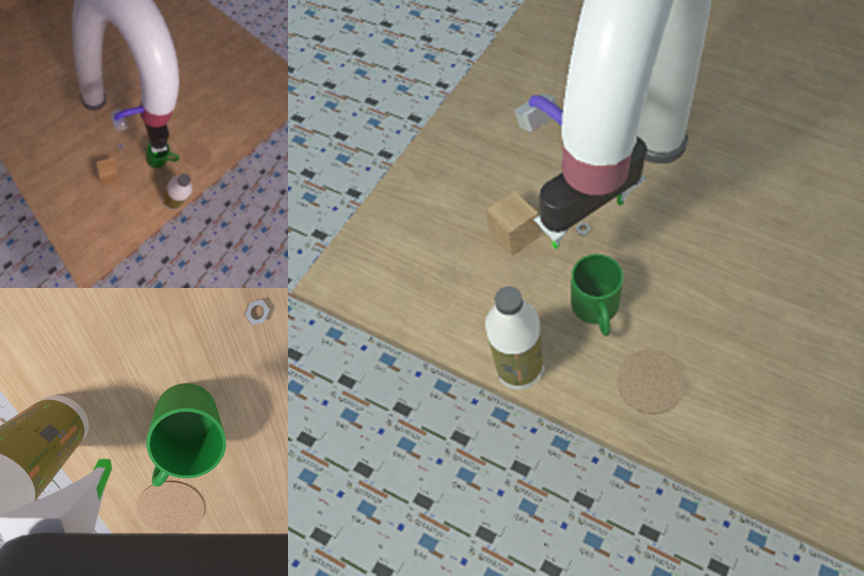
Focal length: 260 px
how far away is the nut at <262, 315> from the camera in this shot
22.5 cm

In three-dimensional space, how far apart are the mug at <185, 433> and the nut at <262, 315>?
14.5 cm

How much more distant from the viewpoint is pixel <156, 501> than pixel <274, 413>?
7.4 cm

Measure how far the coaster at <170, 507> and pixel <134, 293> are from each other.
25.7 cm

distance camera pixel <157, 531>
37.5 cm

